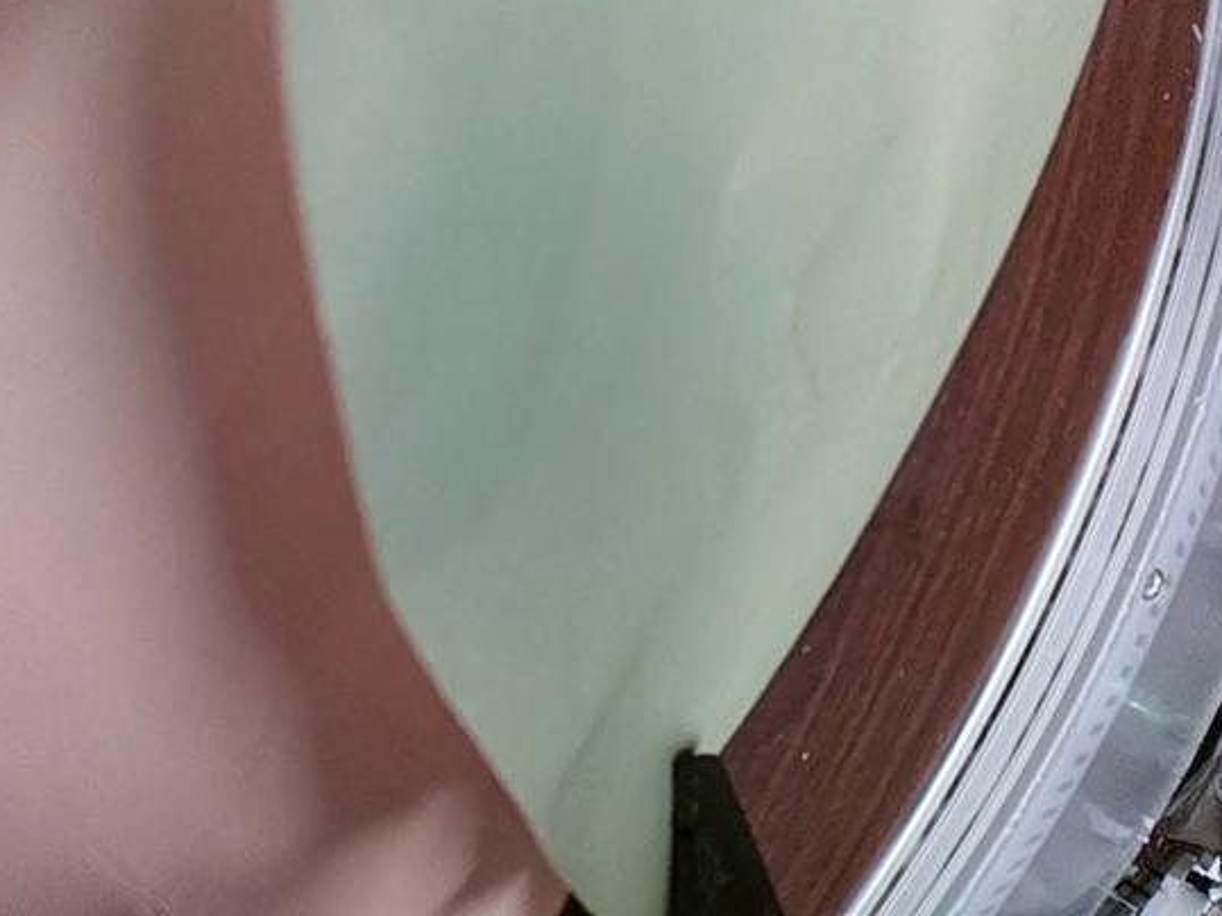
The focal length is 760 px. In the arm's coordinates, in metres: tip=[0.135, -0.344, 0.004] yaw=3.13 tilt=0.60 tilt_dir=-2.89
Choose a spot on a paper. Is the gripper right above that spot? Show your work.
Paper: pixel (676, 121)
Spot straight below the gripper: (665, 784)
Gap right in the picture: about 0.001 m
Gap up in the picture: about 0.083 m
Picture right, in the arm's axes = (cos(yaw), sin(yaw)) = (cos(3.13), sin(3.13)) = (-1.000, 0.012)
Picture up, in the arm's axes = (-sin(yaw), cos(yaw)) = (-0.012, -1.000)
Move = gap right * picture right + gap up * picture up = 0.001 * (-1.000, 0.012) + 0.083 * (-0.012, -1.000) = (-0.002, -0.083) m
Goal = tip + move = (0.135, -0.344) + (-0.002, -0.083) = (0.133, -0.427) m
Distance to move = sqrt((-0.002)^2 + (-0.083)^2) = 0.083 m
Lined up (within 0.02 m)? 0.083 >= 0.02, so no
